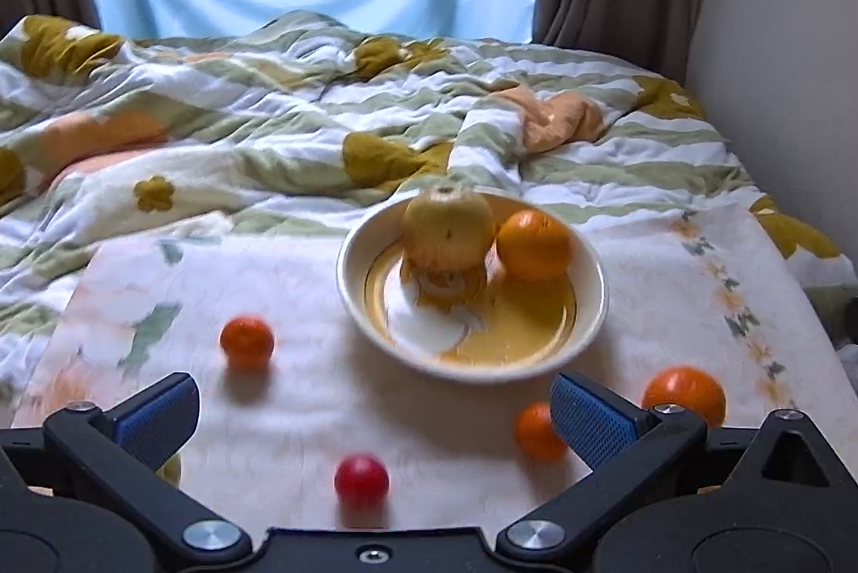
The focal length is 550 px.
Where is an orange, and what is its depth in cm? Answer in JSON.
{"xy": [530, 240], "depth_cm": 39.4}
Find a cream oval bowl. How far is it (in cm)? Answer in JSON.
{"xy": [379, 231], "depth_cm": 44.1}
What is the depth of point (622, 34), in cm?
136.0
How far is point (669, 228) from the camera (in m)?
0.487
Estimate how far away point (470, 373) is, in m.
0.322
